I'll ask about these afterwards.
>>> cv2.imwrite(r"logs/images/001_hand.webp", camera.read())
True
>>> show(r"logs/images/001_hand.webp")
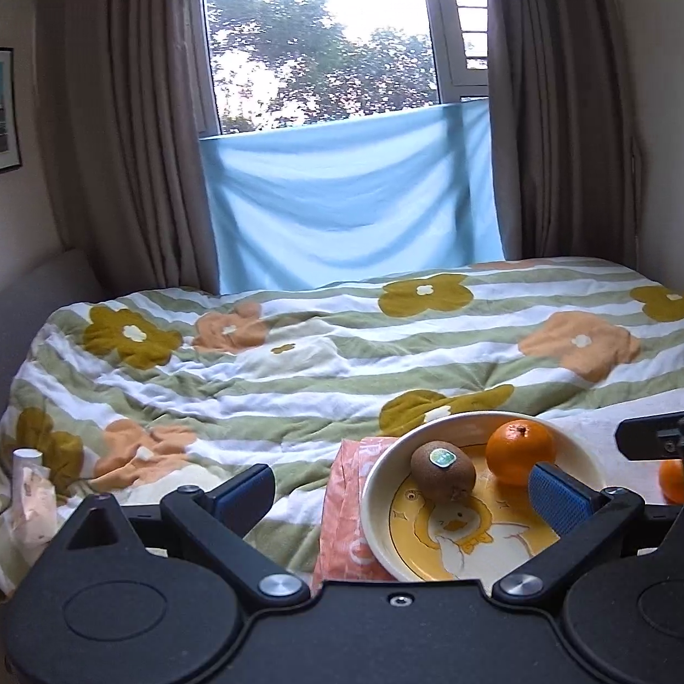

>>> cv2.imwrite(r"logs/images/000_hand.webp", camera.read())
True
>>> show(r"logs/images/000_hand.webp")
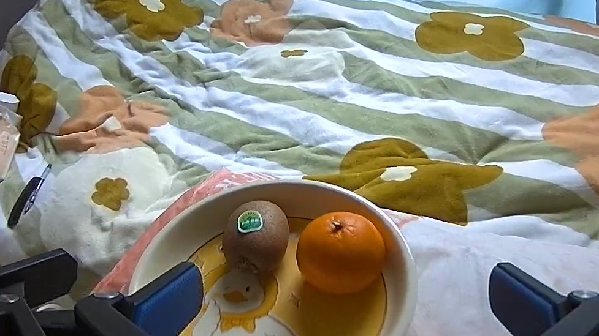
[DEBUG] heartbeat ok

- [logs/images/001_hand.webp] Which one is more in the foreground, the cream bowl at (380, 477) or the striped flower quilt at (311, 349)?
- the cream bowl
